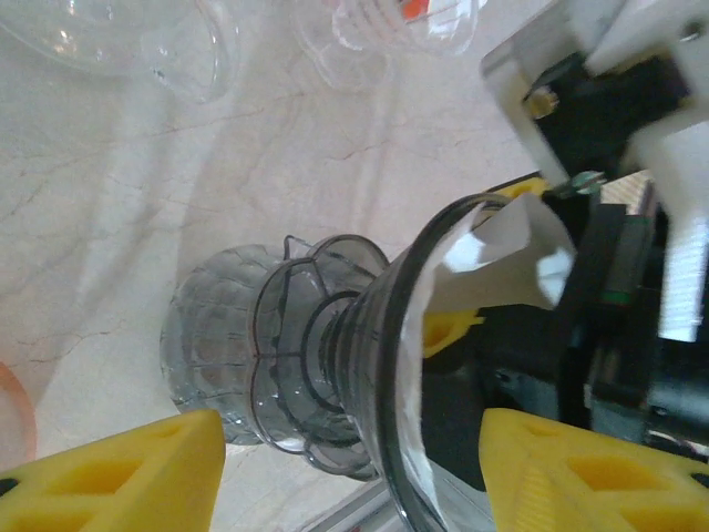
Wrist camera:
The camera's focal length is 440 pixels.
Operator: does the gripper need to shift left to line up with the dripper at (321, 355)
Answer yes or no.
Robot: yes
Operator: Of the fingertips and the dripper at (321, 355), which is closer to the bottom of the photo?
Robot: the fingertips
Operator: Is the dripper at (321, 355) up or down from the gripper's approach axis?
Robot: down
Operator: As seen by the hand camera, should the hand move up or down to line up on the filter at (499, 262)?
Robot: up
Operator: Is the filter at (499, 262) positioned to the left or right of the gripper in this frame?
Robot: right
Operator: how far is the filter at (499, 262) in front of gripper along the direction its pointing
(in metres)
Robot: approx. 0.044 metres
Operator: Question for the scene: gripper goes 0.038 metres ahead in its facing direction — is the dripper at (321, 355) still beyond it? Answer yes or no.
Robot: yes
